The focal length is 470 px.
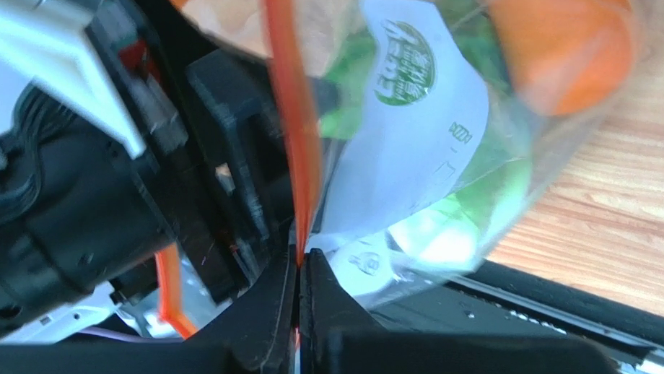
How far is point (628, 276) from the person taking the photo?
0.322m

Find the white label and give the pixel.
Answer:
[405, 107]

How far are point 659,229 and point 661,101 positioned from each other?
3.19 inches

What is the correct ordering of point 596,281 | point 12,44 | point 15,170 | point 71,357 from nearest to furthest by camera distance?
point 71,357
point 12,44
point 15,170
point 596,281

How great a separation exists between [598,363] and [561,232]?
331 millimetres

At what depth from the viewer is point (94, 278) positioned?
138mm

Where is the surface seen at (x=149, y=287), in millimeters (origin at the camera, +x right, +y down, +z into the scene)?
(-190, 105, 467)

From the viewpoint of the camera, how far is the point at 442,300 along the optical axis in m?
0.414

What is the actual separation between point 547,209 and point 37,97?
0.312 metres

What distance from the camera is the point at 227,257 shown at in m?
0.153

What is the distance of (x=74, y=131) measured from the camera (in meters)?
0.130

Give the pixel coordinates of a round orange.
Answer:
(557, 20)

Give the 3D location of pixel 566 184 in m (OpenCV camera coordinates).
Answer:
(0.154, -0.001, 0.318)

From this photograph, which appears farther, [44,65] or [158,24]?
[158,24]

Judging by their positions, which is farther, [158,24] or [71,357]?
[158,24]

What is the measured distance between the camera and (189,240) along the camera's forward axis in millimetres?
142

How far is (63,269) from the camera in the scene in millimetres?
130

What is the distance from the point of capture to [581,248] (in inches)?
13.01

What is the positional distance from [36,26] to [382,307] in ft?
1.342
